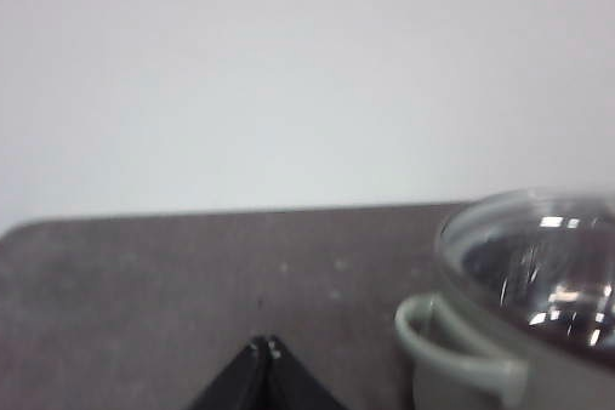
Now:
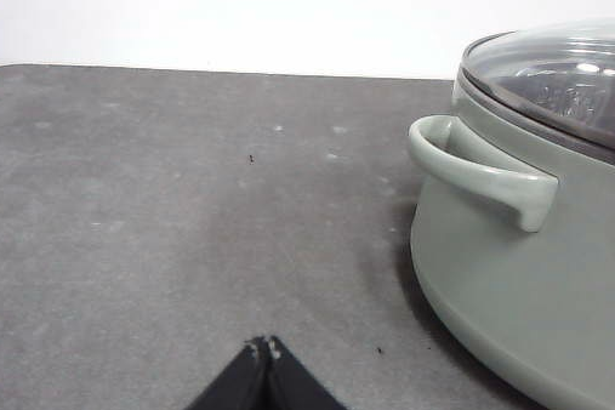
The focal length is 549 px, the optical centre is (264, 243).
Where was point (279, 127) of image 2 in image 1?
[285, 267]
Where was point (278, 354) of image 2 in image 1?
on the gripper
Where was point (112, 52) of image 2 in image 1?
[128, 202]
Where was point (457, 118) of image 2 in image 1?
[439, 296]
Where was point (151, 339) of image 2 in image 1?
out of view
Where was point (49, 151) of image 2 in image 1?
[73, 310]
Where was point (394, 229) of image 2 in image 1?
[400, 373]
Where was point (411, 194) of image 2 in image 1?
hidden
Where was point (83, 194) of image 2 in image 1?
[106, 356]
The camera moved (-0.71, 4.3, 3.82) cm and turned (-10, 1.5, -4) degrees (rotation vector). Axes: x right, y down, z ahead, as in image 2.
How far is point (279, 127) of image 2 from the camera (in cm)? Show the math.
Match in image 1: (285, 267)
Lens distortion: small
Without the rotation = (285, 267) rotated by (10, -1.5, 4) degrees = (272, 172)
Disparity in y = 172 − 127 = 45 px
Pixels from centre = 172 − 243 = -71 px
Depth = (focal length × move down − pixels from centre × move ahead) ÷ disparity = (549 × 4.3 − (-71) × 3.82) ÷ 45 = (2360.7 − (-271.22)) ÷ 45 = 2631.92 ÷ 45 = 58.5 cm
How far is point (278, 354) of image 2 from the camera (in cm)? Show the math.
Match in image 1: it moves with the camera, so can't triangulate
Estimated depth ≈ 11.9 cm
